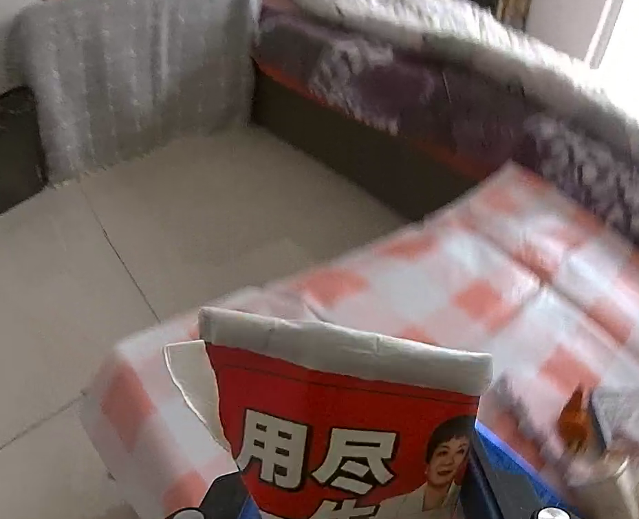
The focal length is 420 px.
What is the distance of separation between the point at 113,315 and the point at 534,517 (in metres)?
0.76

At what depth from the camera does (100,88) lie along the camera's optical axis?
96.7 centimetres

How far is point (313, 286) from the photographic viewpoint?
40.1 cm

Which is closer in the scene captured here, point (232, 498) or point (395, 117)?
point (232, 498)

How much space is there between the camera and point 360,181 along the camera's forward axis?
3.488 feet

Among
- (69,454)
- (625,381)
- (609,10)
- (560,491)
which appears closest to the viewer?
(560,491)

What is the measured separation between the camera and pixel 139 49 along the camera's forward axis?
3.194 ft

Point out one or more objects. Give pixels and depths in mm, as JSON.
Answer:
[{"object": "red noodle cup", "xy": [353, 478], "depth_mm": 73}, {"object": "desk", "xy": [449, 293], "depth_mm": 411}]

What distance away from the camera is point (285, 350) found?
0.07 meters

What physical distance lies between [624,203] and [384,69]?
57.6 centimetres

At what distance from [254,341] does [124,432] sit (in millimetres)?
292

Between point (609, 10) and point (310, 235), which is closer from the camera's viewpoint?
point (310, 235)

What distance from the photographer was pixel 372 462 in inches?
2.87

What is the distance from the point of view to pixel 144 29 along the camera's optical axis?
953 mm

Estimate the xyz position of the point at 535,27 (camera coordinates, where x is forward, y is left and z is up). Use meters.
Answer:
(2.254, -1.338, 1.627)

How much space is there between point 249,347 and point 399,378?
0.03 meters

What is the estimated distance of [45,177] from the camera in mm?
1009

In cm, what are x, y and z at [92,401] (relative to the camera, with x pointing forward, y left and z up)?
(33.0, 21.0, -11.8)
